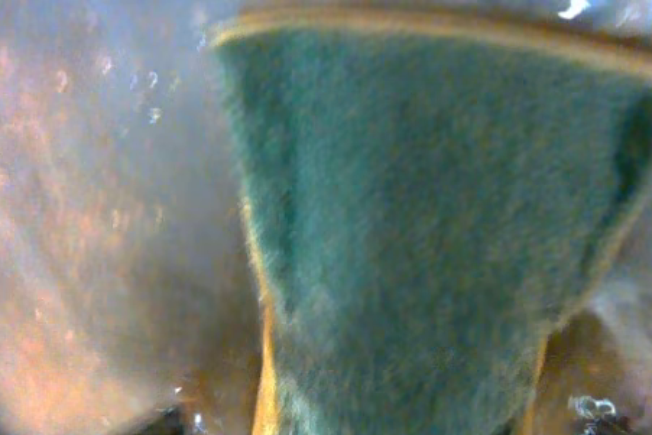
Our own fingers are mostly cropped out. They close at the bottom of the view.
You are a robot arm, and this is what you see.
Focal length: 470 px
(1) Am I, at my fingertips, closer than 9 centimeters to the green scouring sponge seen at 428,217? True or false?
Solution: True
